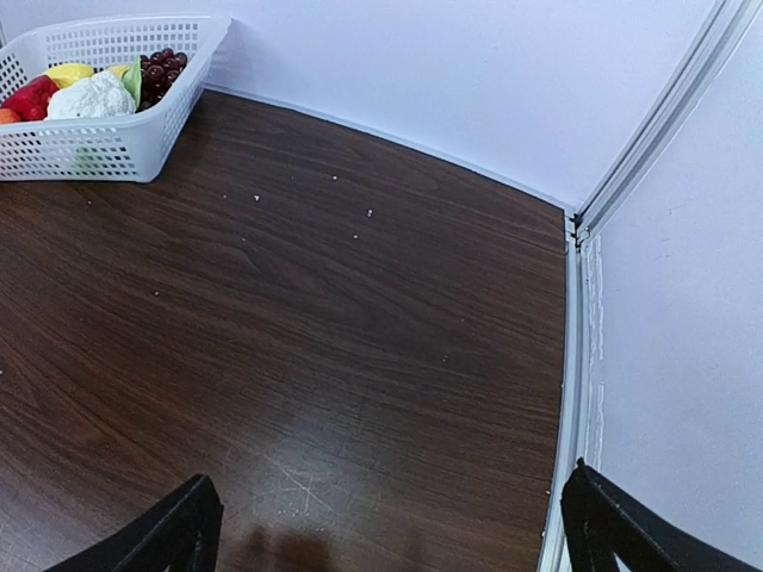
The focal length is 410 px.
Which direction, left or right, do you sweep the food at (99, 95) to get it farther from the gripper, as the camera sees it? left
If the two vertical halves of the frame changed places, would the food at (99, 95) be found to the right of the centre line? yes
